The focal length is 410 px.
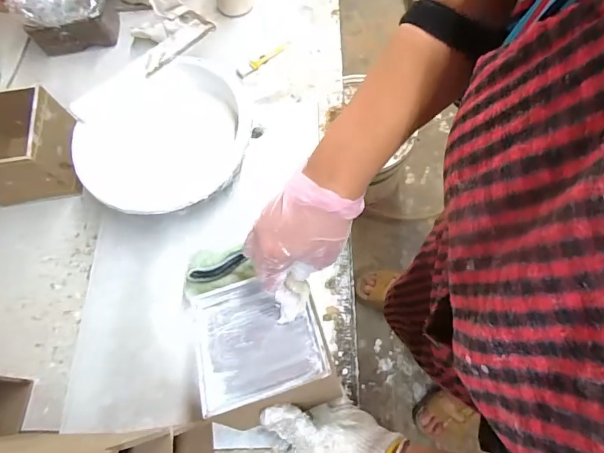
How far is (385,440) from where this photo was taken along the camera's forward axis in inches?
14.48

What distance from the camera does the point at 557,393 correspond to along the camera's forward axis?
0.551ft

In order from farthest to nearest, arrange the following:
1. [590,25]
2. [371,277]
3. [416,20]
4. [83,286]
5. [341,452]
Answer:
[371,277] → [83,286] → [341,452] → [416,20] → [590,25]

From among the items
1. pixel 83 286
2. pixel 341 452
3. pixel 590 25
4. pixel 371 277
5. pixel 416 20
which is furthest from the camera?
pixel 371 277

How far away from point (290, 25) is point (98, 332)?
541mm

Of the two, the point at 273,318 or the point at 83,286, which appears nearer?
the point at 273,318

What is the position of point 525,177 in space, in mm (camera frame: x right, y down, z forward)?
(99, -22, 174)

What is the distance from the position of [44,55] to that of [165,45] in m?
0.309

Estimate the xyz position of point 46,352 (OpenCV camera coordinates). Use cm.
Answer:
(-31.2, 15.4, 53.6)

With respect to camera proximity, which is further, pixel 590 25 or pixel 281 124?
pixel 281 124

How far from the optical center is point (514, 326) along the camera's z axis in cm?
17.9

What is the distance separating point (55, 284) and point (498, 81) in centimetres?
58.1

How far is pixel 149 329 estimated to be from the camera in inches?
20.54

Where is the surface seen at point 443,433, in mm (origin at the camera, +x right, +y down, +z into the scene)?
(346, 503, 998)

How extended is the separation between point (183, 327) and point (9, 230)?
297 millimetres

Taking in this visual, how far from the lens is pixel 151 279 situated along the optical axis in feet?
1.779

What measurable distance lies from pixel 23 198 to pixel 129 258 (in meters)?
0.187

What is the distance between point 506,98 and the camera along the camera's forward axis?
186mm

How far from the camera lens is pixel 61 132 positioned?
0.572 m

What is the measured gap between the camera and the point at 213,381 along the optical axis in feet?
1.218

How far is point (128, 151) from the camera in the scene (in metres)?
0.522

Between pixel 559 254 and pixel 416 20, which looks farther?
pixel 416 20

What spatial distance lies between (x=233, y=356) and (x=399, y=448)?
0.167 meters
